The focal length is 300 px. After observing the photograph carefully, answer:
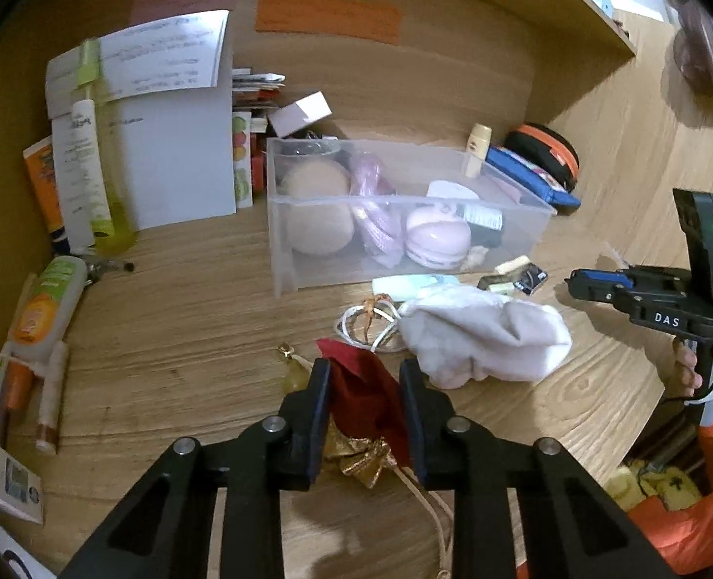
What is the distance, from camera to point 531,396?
168 mm

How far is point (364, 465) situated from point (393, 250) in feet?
0.50

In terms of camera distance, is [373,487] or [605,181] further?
[605,181]

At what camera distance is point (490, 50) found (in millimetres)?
371

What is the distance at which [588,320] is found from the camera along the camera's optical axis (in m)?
0.23

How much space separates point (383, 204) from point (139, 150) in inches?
9.86

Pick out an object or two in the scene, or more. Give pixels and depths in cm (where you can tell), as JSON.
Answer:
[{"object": "white cloth pouch", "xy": [481, 337], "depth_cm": 15.0}, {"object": "clear plastic bin", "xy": [397, 219]}, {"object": "red drawstring pouch", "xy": [368, 399], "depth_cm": 11.3}]

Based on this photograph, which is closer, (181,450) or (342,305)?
(181,450)

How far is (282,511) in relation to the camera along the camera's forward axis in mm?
109

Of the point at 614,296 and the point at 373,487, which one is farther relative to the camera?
the point at 614,296

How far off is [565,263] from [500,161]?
0.23 metres

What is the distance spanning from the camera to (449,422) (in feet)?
0.25

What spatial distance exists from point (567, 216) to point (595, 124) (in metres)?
0.19

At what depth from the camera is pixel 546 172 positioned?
41.1 cm

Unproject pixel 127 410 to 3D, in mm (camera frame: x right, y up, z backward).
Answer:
(-136, -70, -129)

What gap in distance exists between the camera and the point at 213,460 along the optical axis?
0.219 feet

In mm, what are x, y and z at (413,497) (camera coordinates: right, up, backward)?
(27, -101, -119)

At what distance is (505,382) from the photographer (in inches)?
6.96
